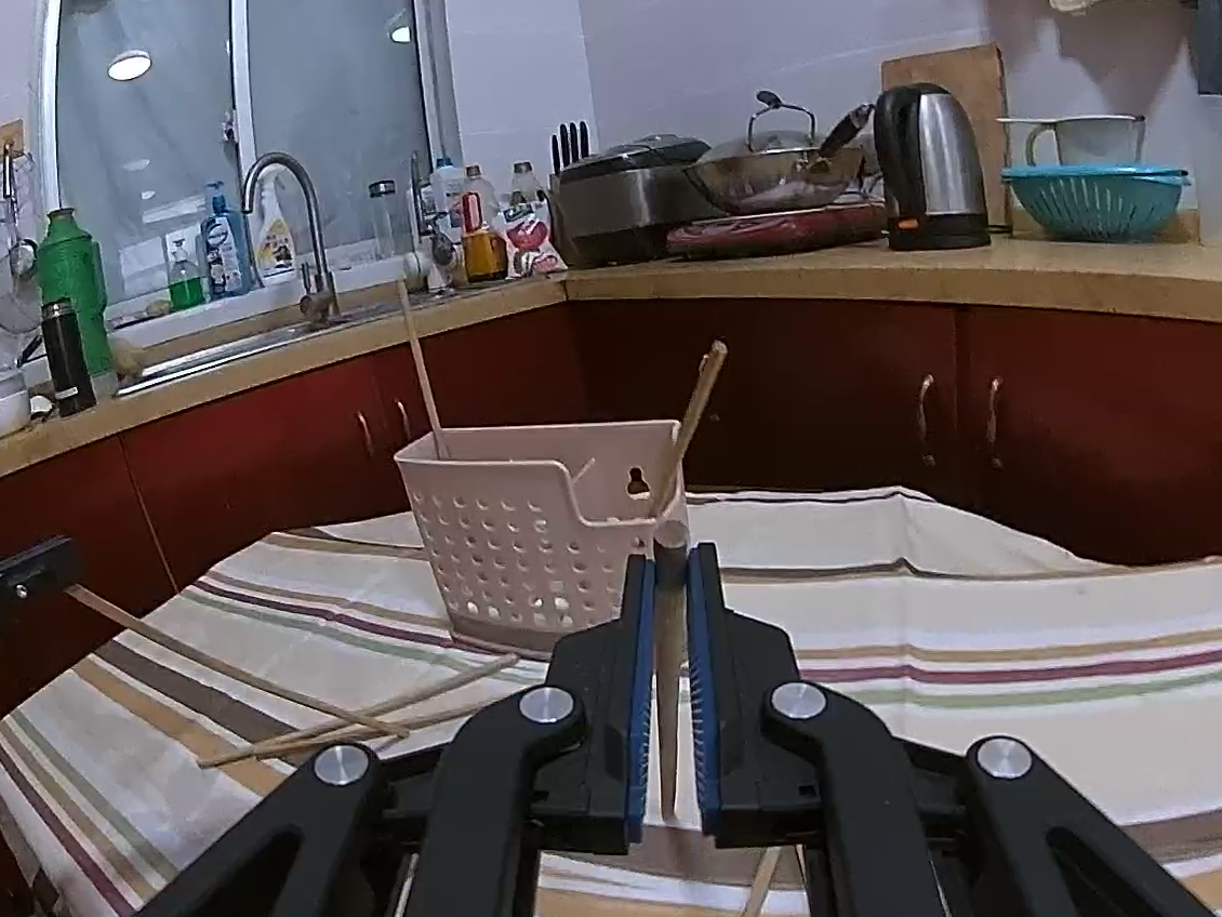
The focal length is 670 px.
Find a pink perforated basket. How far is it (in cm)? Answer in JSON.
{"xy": [530, 516], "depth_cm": 38.6}
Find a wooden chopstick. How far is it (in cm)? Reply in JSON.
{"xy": [289, 696], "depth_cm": 38.7}
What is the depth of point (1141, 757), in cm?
23.9
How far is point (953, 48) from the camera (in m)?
1.032
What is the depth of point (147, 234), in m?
1.163
